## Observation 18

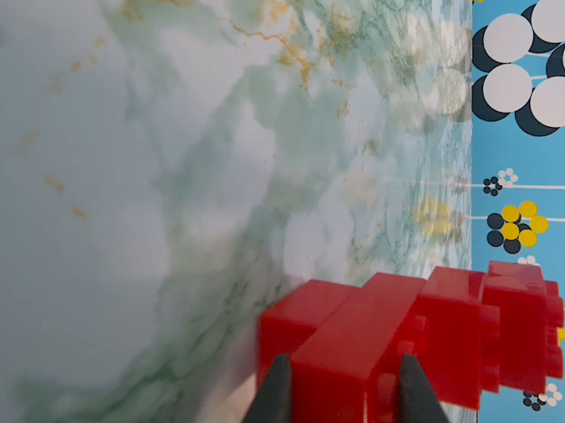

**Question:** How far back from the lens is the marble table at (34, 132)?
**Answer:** around 0.064 m

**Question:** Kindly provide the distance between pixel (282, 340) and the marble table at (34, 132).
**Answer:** around 0.079 m

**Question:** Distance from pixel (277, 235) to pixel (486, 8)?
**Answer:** around 0.656 m

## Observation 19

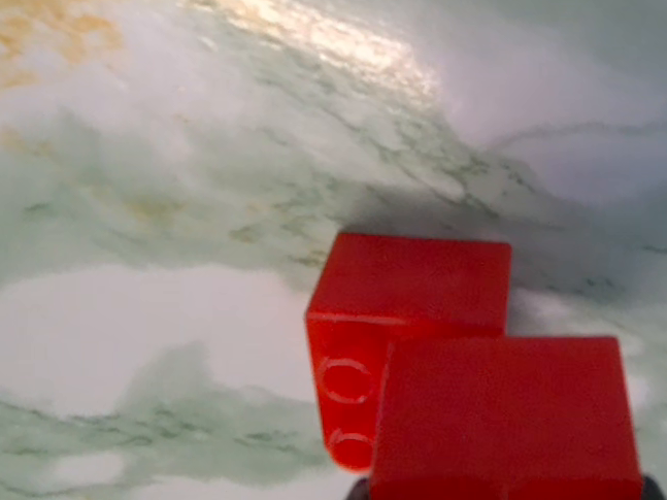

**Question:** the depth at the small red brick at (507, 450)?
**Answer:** around 0.086 m

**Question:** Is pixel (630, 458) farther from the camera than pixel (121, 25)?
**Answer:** no

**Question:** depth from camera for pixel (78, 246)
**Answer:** around 0.145 m

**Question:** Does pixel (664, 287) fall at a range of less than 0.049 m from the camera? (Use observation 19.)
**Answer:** no

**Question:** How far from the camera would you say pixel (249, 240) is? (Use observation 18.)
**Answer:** around 0.112 m

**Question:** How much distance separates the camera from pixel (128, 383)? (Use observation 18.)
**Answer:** around 0.084 m

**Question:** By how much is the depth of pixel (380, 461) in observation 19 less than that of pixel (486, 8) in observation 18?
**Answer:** 0.490 m

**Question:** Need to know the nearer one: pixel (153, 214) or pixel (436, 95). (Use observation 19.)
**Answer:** pixel (436, 95)

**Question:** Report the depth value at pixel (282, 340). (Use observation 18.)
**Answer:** around 0.116 m

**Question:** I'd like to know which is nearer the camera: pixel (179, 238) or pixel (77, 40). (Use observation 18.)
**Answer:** pixel (77, 40)

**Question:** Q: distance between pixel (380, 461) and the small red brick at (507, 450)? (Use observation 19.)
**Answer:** around 0.015 m

